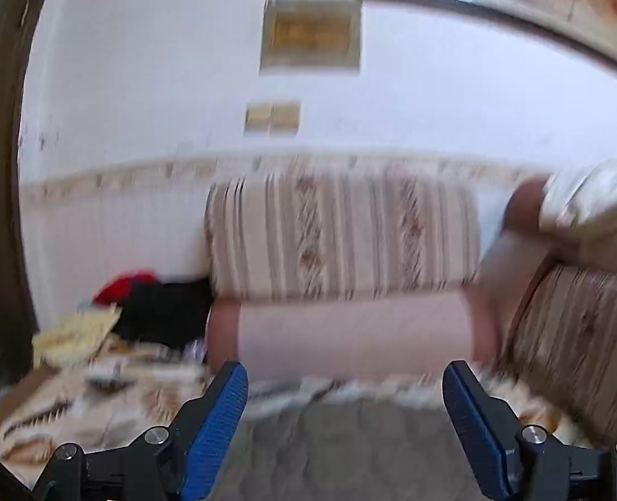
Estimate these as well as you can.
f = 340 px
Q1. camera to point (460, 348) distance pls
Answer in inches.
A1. 32.6in

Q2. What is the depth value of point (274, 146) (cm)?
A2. 104.1cm

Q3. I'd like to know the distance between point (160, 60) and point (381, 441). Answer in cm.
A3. 126.3cm

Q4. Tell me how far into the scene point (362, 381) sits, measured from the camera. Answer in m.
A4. 0.805m

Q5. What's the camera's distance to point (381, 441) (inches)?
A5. 17.4in

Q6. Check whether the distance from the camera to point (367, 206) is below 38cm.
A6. nope

